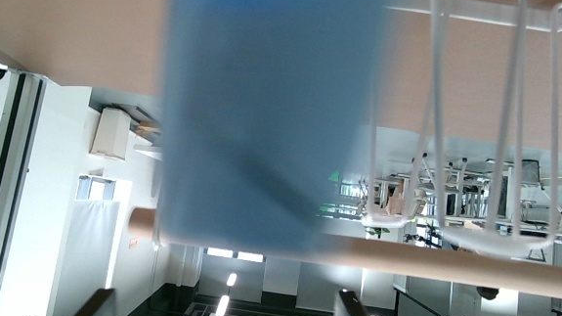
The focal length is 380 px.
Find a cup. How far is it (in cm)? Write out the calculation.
Position in the image: (269, 80)
Edges: (165, 62), (367, 88)
Span in the image = sqrt((367 - 165)^2 + (88 - 62)^2) = 204 px
Actual span: about 6.9 cm
Depth = focal length * actual span / span in the image = 380 * 6.9 / 204 = 12.9 cm
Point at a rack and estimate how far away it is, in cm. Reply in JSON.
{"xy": [485, 112], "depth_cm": 45.8}
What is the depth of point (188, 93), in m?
0.129
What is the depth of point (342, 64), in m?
0.126
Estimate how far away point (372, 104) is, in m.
0.127
